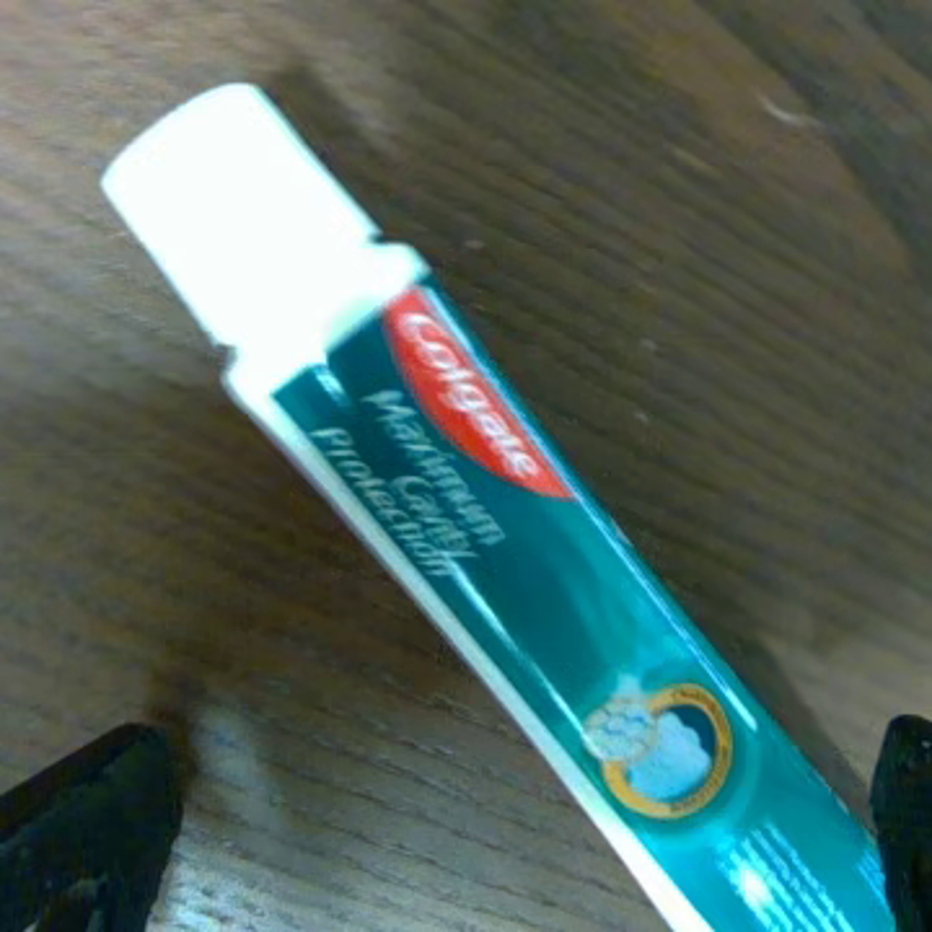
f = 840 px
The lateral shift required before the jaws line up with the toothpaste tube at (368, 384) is 11 mm to the left.
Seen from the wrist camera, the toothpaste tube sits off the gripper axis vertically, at 46 mm up.
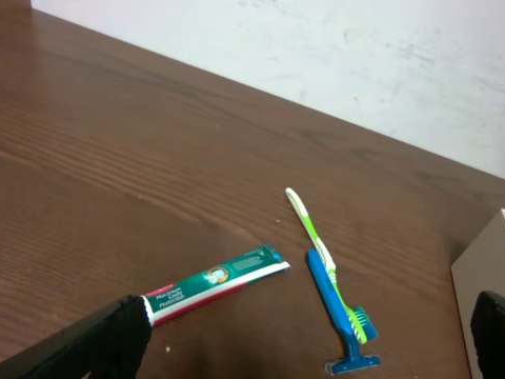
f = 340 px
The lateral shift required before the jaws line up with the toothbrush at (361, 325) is 47 mm to the right.
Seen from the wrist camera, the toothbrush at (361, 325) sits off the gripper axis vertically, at 145 mm down.
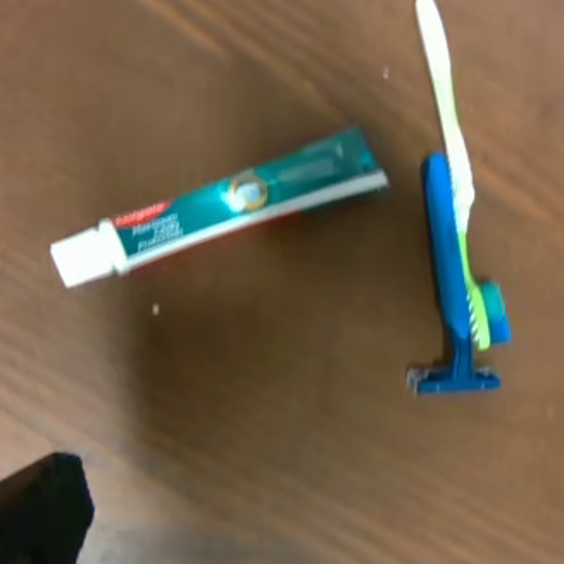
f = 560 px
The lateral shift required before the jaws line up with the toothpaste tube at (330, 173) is 5 mm to the left.
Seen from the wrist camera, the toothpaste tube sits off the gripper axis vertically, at 6 mm up.
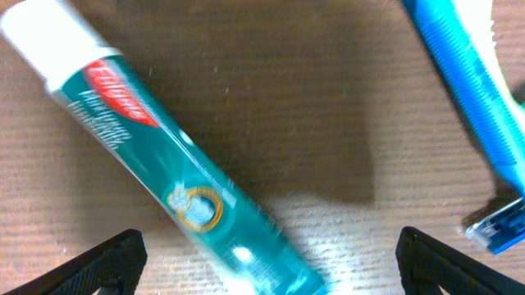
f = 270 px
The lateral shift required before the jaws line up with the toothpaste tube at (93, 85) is 52 mm to the left.
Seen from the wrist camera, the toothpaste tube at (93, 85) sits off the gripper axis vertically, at 54 mm up.
